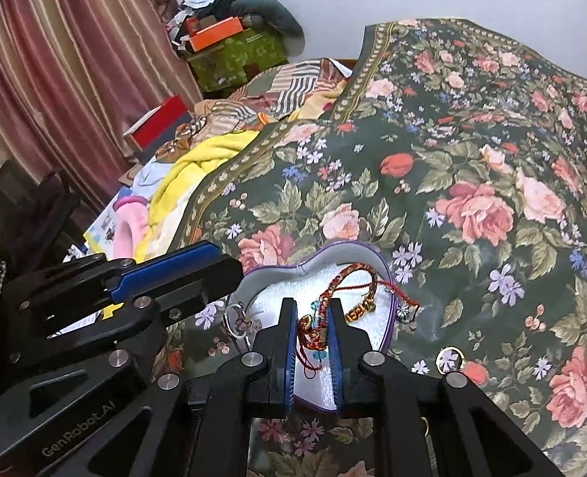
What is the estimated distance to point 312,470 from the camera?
4.46 inches

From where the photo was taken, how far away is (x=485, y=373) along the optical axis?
122mm

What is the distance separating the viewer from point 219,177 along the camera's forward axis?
0.977 ft

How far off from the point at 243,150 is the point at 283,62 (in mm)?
1547

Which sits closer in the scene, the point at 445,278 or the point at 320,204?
the point at 445,278

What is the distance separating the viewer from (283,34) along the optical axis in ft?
4.278

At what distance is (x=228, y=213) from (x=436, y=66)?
505mm

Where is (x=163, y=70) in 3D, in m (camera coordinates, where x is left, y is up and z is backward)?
(0.822, 1.043, -1.300)

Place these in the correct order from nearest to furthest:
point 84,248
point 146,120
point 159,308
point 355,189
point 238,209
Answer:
point 159,308 < point 355,189 < point 238,209 < point 84,248 < point 146,120

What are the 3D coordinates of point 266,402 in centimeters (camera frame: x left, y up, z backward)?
(0.8, -4.6, -6.5)

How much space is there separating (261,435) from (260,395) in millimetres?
99

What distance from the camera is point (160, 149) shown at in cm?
75.6

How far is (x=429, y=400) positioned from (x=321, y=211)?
0.179 meters

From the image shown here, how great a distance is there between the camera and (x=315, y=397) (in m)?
0.117

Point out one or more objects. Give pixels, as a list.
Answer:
- red braided bracelet [349,276]

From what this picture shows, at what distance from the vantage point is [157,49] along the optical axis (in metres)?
1.206

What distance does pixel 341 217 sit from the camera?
214 mm

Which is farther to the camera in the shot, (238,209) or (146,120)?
(146,120)
